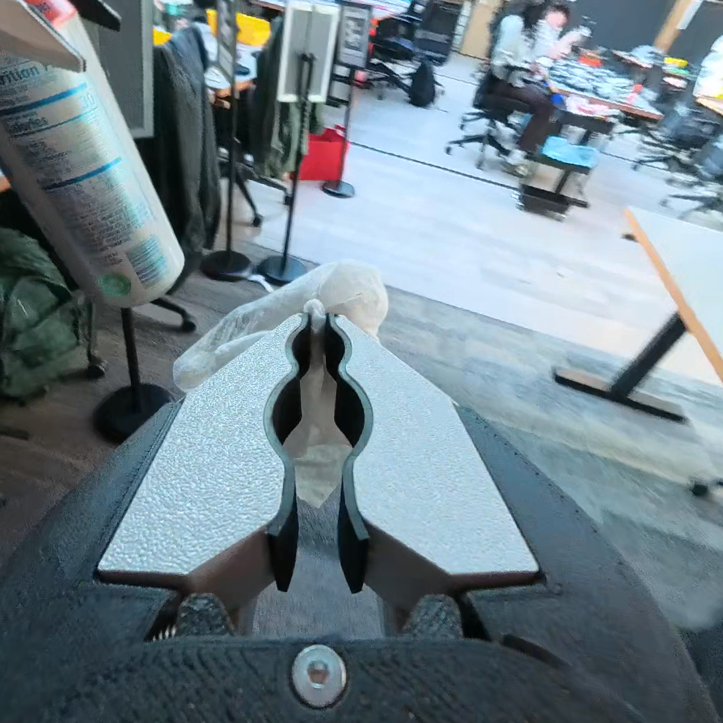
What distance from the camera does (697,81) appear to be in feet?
15.934

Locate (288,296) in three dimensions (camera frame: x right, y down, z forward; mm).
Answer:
(-27, -23, 156)

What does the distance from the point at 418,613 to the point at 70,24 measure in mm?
250

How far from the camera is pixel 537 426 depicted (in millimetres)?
1866

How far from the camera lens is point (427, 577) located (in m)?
0.066

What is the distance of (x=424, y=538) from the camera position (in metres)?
0.070

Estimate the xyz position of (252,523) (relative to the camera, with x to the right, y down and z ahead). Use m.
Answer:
(-0.017, 0.025, 0.069)

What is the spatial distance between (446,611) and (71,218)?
0.809ft

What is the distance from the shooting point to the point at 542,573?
6.7 centimetres

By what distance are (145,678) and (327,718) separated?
0.020 m

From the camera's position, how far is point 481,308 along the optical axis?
2433 millimetres

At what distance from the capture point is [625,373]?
2.057 meters

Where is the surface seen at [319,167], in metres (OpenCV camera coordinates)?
(-0.314, -1.351, 3.158)

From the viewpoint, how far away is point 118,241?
0.765 ft

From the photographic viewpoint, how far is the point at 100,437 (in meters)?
1.336
